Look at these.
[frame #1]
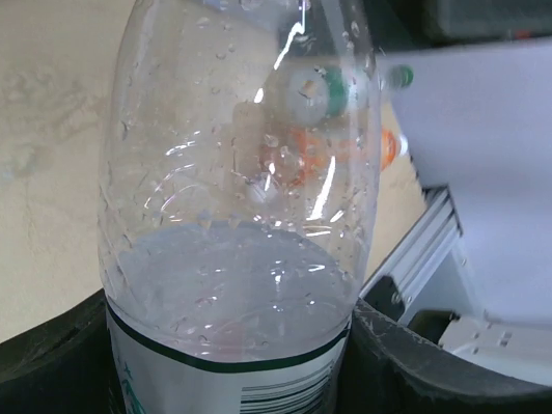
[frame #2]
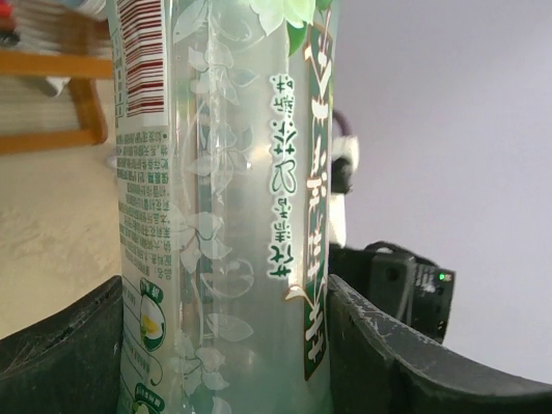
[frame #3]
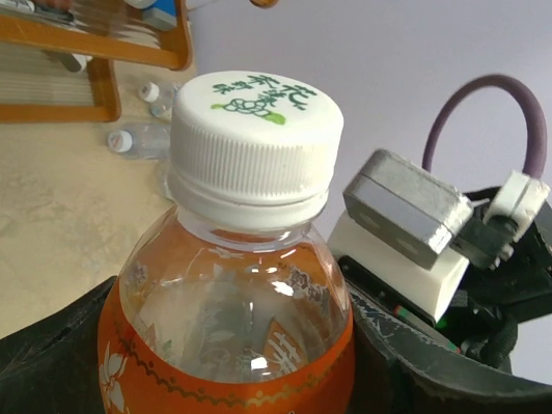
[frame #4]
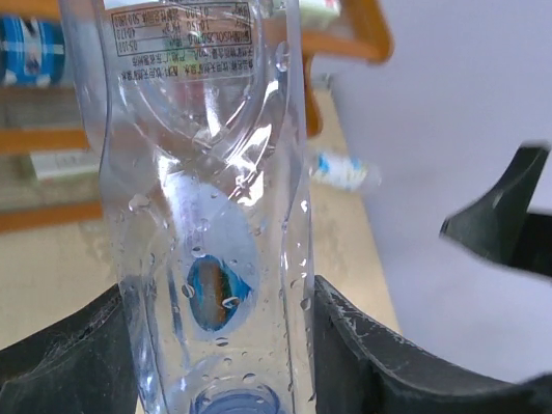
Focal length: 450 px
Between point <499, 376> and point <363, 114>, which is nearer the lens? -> point <499, 376>
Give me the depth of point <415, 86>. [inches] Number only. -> 34.6
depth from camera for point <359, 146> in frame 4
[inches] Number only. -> 38.6
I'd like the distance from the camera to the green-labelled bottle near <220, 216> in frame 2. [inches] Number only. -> 4.0
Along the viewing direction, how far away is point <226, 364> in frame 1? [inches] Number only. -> 2.4
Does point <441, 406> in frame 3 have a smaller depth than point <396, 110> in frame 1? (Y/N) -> Y
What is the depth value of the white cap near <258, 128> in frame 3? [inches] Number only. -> 3.2
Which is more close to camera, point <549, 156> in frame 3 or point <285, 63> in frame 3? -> point <549, 156> in frame 3
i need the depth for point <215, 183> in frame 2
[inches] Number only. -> 4.0
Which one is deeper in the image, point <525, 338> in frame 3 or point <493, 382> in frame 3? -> point <525, 338> in frame 3
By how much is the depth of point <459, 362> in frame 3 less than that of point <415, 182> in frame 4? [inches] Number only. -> 32.0
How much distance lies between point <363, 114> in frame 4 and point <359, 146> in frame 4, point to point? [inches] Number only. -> 2.7
